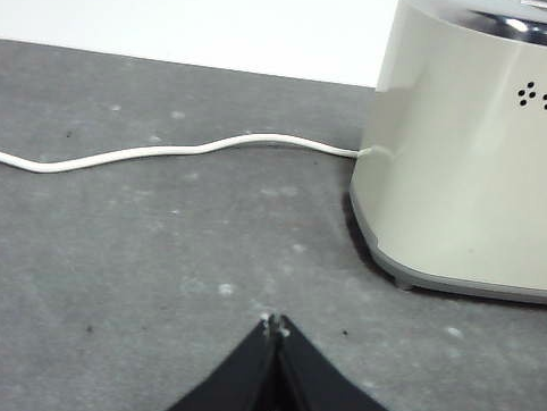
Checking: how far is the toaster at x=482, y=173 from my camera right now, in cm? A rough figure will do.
30
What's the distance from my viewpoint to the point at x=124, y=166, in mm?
447
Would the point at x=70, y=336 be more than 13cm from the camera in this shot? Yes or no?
Yes
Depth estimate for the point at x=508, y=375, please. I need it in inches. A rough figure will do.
12
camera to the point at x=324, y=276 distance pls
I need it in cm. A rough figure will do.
35
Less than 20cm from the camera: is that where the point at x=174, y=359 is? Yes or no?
No
